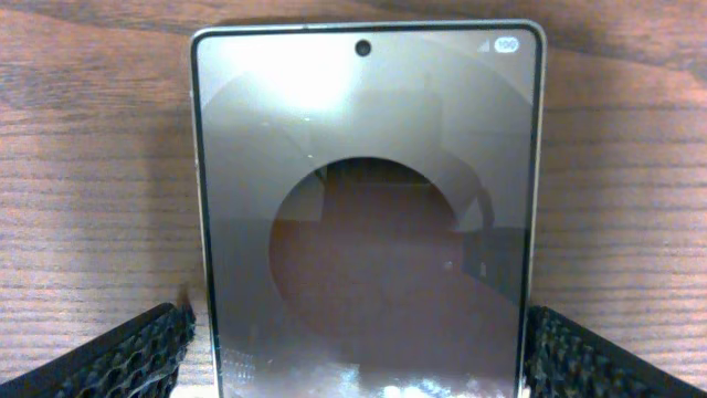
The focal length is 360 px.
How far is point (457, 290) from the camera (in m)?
0.090
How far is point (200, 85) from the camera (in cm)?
8.2
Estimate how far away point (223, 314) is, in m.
0.092
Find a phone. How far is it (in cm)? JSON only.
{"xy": [367, 121], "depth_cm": 8.2}
